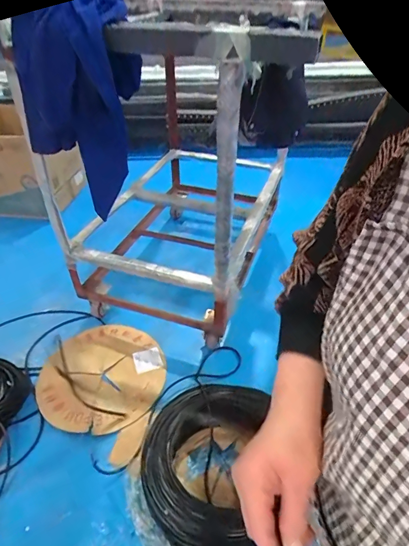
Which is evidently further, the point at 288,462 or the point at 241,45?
the point at 241,45

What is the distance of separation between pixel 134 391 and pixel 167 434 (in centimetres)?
26.7

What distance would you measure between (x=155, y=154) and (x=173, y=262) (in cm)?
106.7

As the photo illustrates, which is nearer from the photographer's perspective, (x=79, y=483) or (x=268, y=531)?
(x=268, y=531)

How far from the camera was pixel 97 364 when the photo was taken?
1.349 metres

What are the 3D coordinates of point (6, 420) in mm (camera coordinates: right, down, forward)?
(-635, 473, 1162)

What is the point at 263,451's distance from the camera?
0.297 m

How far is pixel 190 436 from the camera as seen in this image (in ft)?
3.797

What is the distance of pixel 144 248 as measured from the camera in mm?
1917

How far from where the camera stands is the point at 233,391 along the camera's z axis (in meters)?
1.195

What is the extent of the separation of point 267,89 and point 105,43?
44.1 cm

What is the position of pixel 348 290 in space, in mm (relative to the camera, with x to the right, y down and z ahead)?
(104, 13, 262)

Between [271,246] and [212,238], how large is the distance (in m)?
0.381

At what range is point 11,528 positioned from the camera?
98.4 cm

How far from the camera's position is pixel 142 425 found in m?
1.185

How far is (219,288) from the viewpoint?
115.2 cm

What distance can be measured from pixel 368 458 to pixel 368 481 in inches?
0.61

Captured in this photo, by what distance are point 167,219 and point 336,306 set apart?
1.876m

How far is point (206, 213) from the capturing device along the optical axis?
2.166 metres

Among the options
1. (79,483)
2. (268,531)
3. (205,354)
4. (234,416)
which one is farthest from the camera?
(205,354)

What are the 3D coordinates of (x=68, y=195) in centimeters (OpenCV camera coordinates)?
(-86.1, -49.4, 230.0)

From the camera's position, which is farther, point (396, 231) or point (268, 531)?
point (268, 531)

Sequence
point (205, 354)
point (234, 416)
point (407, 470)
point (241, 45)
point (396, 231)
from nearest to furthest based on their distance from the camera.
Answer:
point (407, 470), point (396, 231), point (241, 45), point (234, 416), point (205, 354)
